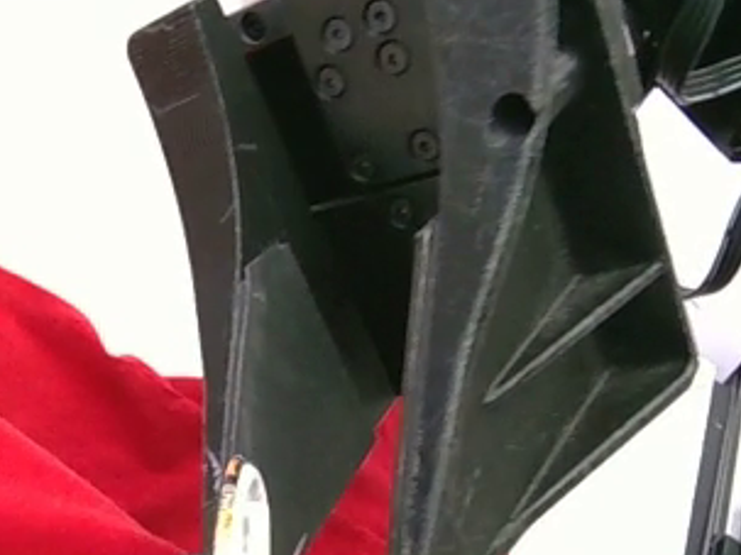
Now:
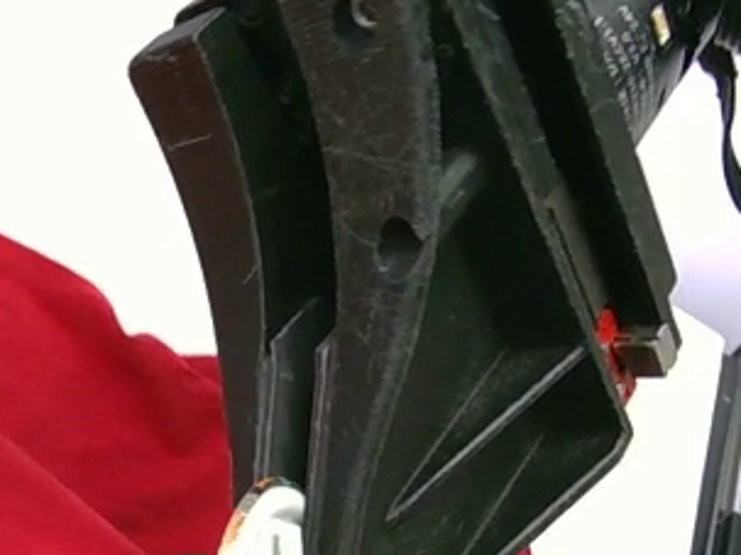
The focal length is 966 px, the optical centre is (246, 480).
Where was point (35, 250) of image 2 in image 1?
[22, 278]
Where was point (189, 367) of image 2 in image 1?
[171, 387]
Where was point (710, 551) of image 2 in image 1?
out of view
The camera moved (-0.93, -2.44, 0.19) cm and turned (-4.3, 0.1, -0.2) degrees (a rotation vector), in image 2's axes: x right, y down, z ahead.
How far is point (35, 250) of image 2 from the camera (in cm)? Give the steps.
Same point in image 1: (22, 278)
Lens distortion: small
With the camera's turn undone = (22, 278) rotated by (4.3, -0.1, 0.2) degrees = (17, 200)
Parallax in y = 200 - 250 = -50 px
Pixels from centre = 200 - 480 = -280 px
Depth = (focal length × move down - pixels from centre × move ahead) / parallax = (966 × (-2.44) - (-280) × 0.19) / (-50) = (-2357.04 - (-53.2)) / (-50) = -2303.84 / (-50) = 46.1 cm
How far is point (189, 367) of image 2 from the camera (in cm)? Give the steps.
Same point in image 1: (171, 387)
Lens distortion: small
With the camera's turn undone = (171, 387) rotated by (4.3, -0.1, 0.2) degrees = (169, 313)
Parallax in y = 313 - 367 = -54 px
Pixels from centre = 313 - 480 = -167 px
Depth = (focal length × move down - pixels from centre × move ahead) / parallax = (966 × (-2.44) - (-167) × 0.19) / (-54) = (-2357.04 - (-31.73)) / (-54) = -2325.31 / (-54) = 43.1 cm
